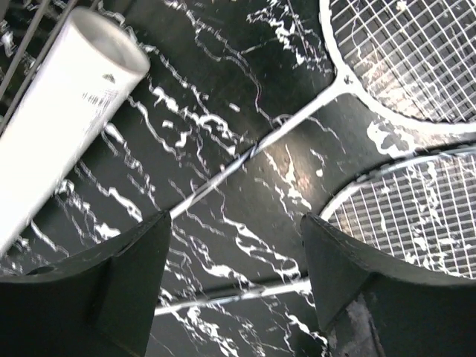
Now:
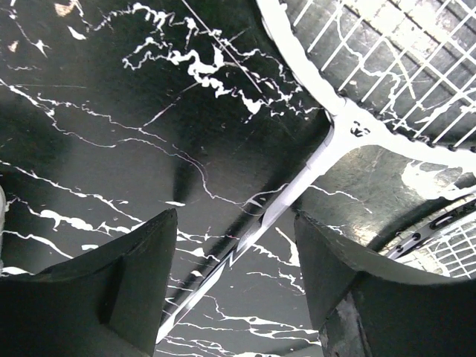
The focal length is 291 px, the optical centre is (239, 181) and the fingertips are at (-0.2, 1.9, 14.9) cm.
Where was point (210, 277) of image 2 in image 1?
[227, 170]
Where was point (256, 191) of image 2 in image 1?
[283, 112]
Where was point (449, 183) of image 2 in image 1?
[393, 144]
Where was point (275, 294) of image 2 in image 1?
[266, 207]
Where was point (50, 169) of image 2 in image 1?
[177, 61]
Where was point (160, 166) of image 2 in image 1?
[237, 80]
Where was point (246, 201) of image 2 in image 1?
[275, 118]
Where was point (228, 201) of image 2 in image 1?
[265, 115]
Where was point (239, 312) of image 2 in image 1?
[235, 217]
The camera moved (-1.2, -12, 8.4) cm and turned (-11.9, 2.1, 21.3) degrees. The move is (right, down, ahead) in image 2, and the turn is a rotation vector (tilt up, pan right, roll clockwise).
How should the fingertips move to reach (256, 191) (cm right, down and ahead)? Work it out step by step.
In image 1: (283, 112)
Lens distortion: small
With the camera's turn undone = (283, 112) rotated by (11.9, -2.1, -21.3) degrees = (234, 35)
Shift in y = 35 - 191 = -156 px
Pixels from centre = 35 - 181 = -146 px
Depth = (focal length * move down - pixels from centre * move ahead) / shift = (291 * (-12) - (-146) * 8.4) / (-156) = (-3492 - (-1226.4)) / (-156) = -2265.6 / (-156) = 14.5 cm
Right of the camera = (x - centre x) * depth / focal length = (256 - 239) * 14.5 / 291 = 0.8 cm
Down from the camera = (y - centre y) * depth / focal length = (191 - 181) * 14.5 / 291 = 0.5 cm
Offset = (right, down, depth) - fingertips = (0.8, 0.5, 14.5) - (-0.2, 1.9, 14.9) = (1.0, -1.4, -0.4) cm
Between the fingers? maybe
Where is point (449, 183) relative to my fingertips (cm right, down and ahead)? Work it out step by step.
In image 1: (393, 144)
Lens distortion: small
With the camera's turn undone = (393, 144) rotated by (11.9, -2.1, -21.3) degrees = (353, 27)
Shift in y = 27 - 183 = -156 px
Pixels from centre = 27 - 181 = -154 px
Depth = (focal length * move down - pixels from centre * move ahead) / shift = (291 * (-12) - (-154) * 8.4) / (-156) = (-3492 - (-1293.6)) / (-156) = -2198.4 / (-156) = 14.1 cm
Right of the camera = (x - centre x) * depth / focal length = (449 - 239) * 14.1 / 291 = 10.2 cm
Down from the camera = (y - centre y) * depth / focal length = (183 - 181) * 14.1 / 291 = 0.1 cm
Offset = (right, down, depth) - fingertips = (10.2, 0.1, 14.1) - (-0.2, 1.9, 14.9) = (10.4, -1.8, -0.8) cm
Between the fingers? no
